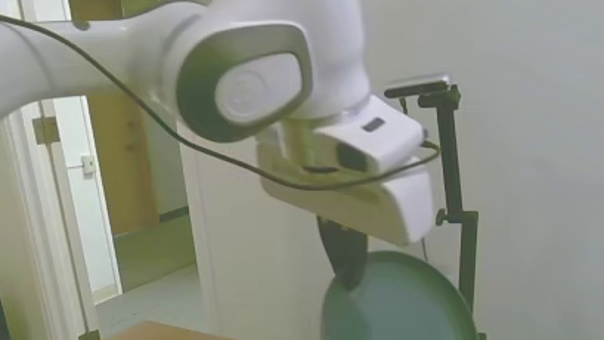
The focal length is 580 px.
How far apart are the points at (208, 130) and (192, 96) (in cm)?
3.1
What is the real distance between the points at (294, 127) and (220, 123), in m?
0.090
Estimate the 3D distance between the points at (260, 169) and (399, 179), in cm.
18.3
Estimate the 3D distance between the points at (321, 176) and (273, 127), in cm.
7.8
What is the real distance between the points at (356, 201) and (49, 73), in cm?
29.0
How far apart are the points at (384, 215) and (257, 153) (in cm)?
16.5
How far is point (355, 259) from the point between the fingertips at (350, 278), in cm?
4.0
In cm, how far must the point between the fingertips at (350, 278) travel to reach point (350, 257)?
4.8
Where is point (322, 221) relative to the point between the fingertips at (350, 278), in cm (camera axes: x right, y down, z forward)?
-3.7, -6.2, -3.9
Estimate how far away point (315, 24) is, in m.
0.447
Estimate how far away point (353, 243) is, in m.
0.594
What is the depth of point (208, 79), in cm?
42.3
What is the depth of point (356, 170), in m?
0.500
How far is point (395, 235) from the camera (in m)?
0.522
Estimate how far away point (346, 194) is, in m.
0.543
